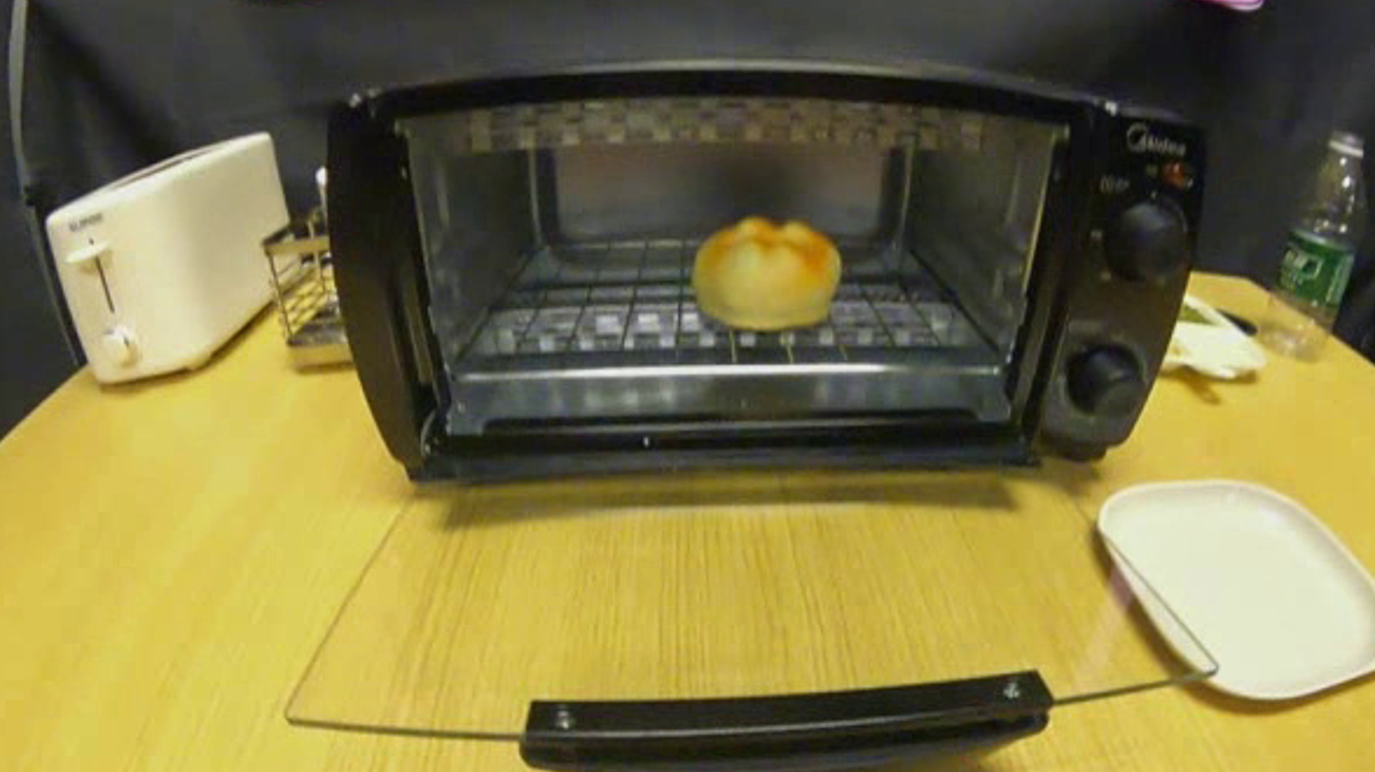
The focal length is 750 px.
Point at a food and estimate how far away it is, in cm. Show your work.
Pixel: (763, 260)
Endpoints: (693, 274), (840, 274)
Size in pixels = 840 − 693 = 147 px
True size ≈ 6.7 cm
Depth = focal length × true size / size in pixels = 750 × 6.7 / 147 = 34.2 cm
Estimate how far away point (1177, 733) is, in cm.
21.8
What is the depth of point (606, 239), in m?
0.44
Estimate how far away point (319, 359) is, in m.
0.40
